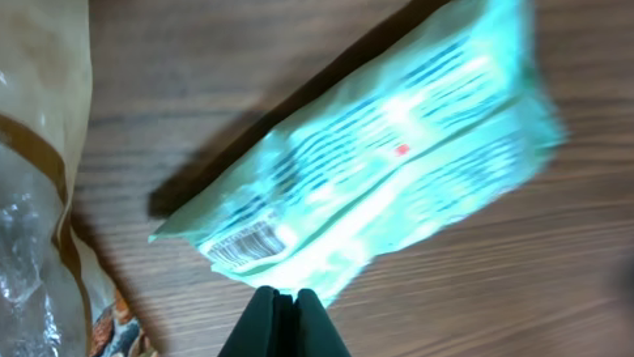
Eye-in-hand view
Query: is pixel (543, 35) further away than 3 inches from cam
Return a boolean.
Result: True
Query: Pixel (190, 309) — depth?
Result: 6.9 inches
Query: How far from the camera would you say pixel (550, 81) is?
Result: 6.5 inches
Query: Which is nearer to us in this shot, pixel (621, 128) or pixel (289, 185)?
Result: Pixel (289, 185)
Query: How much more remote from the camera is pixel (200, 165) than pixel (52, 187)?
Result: 1.3 inches
